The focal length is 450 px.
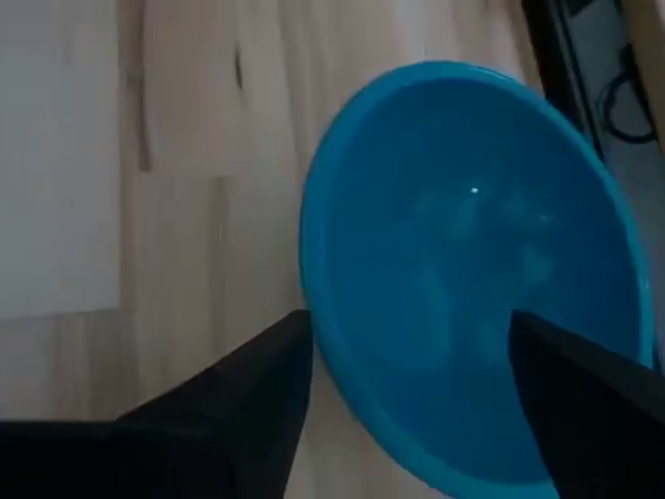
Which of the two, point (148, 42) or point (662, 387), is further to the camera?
point (148, 42)

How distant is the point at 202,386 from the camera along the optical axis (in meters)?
0.070

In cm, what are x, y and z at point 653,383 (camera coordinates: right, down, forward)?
(5.0, 2.1, 6.6)

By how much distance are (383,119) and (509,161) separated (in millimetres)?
75

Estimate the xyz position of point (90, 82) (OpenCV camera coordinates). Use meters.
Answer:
(-0.087, -0.060, 0.169)

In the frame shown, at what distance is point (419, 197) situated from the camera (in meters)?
0.190

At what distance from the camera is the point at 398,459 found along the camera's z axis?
119 millimetres

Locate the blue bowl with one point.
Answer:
(474, 264)

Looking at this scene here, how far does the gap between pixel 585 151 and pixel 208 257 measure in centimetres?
16.0

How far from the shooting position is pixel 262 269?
7.00 inches

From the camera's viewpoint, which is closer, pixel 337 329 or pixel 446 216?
pixel 337 329

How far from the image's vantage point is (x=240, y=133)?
0.187 meters

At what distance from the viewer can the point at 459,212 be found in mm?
199

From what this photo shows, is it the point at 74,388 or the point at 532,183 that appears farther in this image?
the point at 532,183

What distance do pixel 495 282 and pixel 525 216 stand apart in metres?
0.032

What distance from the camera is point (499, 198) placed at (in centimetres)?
19.8

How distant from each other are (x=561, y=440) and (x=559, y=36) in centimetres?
28.4

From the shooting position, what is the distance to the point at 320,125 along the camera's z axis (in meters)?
0.203
